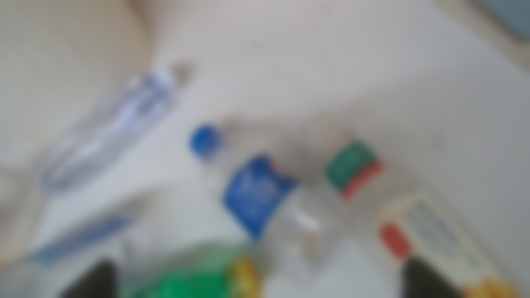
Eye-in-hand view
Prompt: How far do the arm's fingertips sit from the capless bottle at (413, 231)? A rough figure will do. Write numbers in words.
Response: thirteen centimetres

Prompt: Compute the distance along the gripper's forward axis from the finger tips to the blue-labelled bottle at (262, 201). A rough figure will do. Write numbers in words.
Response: ten centimetres

